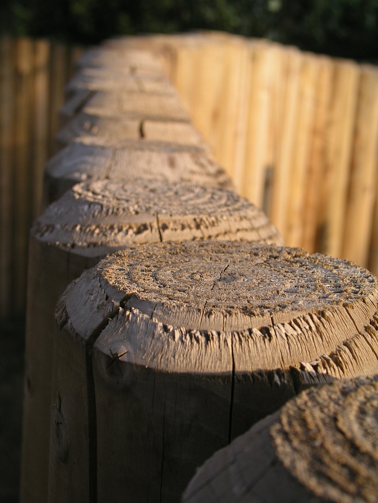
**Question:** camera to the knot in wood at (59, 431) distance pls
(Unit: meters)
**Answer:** 0.35 meters

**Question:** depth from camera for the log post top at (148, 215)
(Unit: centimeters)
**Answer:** 40 centimeters

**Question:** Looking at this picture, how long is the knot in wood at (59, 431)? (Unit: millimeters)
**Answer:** 28 millimeters

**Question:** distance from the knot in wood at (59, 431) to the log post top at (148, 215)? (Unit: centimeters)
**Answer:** 11 centimeters

